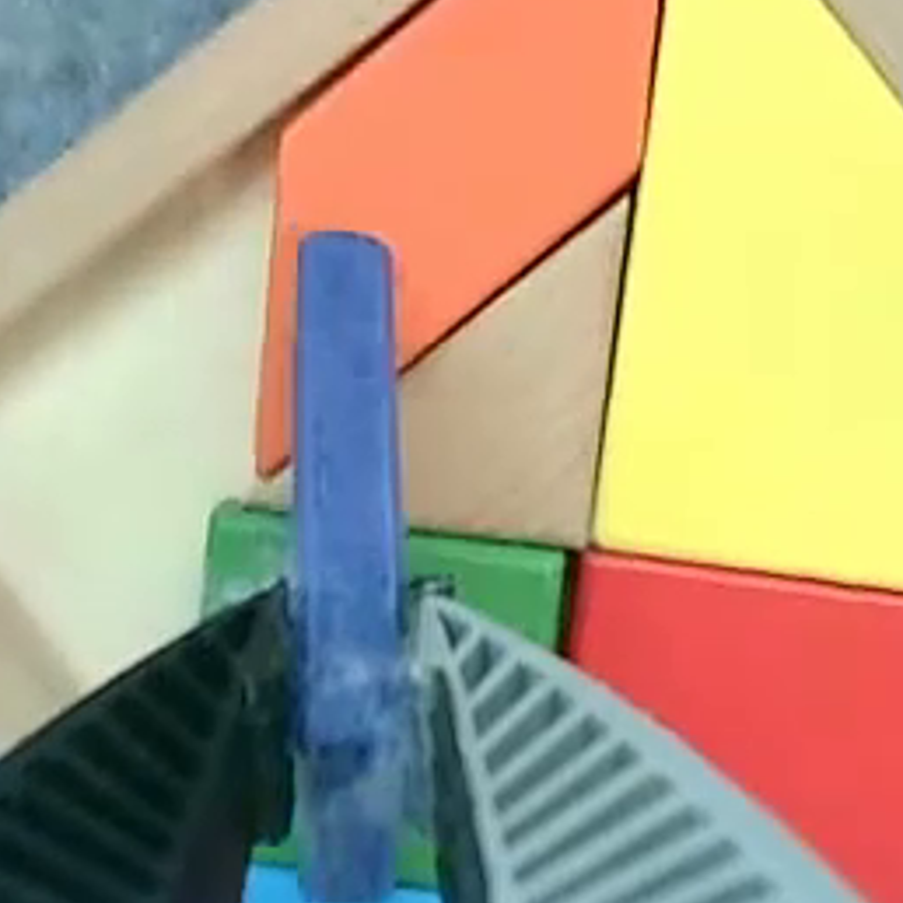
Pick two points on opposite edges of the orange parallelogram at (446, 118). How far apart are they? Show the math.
Actual span ~ 2.7 cm
Opposite edges: (379, 38), (555, 247)
Span in pixels = sqrt((555 - 379)**2 + (247 - 38)**2) = 273 px
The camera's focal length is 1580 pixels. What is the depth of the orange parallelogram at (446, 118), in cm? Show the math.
Depth = focal length * actual span / span in pixels = 1580 * 2.7 / 273 = 15.6 cm
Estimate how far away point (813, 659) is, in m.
0.155
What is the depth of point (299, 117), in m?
0.157
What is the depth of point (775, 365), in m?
0.153
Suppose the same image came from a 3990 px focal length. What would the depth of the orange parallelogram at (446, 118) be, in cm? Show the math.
Depth = focal length * actual span / span in pixels = 3990 * 2.7 / 273 = 39.5 cm
